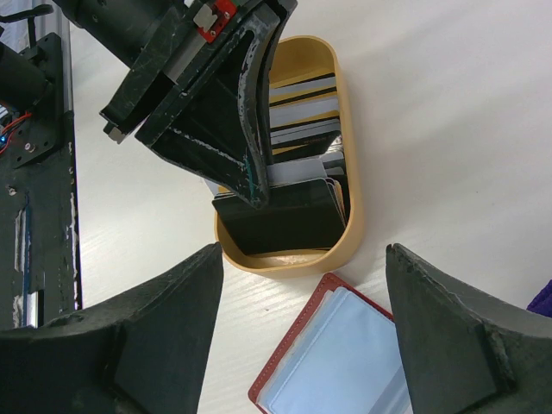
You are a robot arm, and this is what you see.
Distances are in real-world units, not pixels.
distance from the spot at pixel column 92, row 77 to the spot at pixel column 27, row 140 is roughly 10.5 centimeters
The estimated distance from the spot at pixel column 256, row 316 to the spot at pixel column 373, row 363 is 9.3 centimeters.
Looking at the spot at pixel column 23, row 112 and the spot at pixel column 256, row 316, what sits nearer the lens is the spot at pixel column 256, row 316.
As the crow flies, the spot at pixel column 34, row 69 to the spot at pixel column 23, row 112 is 5.3 centimeters.
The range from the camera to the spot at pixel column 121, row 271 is 34.7 centimeters.
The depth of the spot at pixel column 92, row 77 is 47.0 centimeters.
